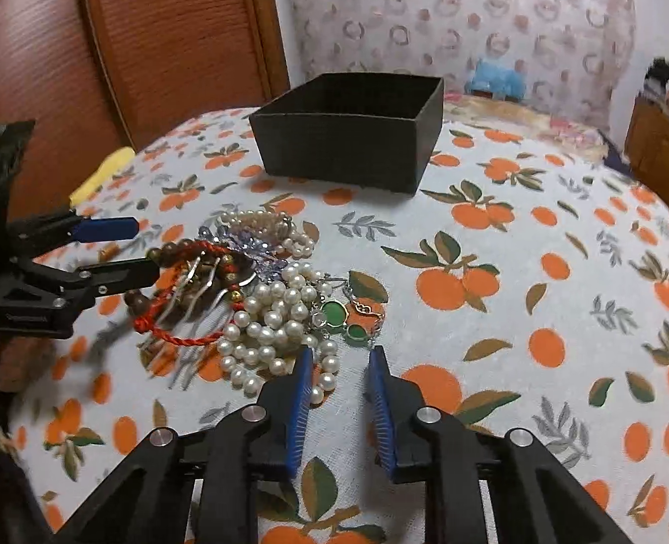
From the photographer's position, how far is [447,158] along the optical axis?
0.763ft

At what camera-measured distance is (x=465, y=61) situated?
1.473m

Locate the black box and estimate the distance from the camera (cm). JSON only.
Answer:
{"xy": [348, 145], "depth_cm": 19.4}

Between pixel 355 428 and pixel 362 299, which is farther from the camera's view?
pixel 362 299

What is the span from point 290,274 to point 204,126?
372mm

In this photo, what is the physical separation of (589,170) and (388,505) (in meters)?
0.320

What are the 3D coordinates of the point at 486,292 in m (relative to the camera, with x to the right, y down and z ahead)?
(0.078, 0.010, 0.144)

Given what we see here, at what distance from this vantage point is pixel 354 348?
0.136 metres

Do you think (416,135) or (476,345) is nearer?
(476,345)

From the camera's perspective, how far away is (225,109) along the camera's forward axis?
1048 millimetres

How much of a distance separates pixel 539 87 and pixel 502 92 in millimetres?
284

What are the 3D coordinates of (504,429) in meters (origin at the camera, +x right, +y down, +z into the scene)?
(0.070, 0.064, 0.099)

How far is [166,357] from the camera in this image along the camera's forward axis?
0.470 feet

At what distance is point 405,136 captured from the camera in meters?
0.171

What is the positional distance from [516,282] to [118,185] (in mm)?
435

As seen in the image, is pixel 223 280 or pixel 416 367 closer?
pixel 416 367

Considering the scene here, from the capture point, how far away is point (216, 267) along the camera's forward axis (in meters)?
0.152

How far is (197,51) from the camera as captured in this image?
2.657 feet
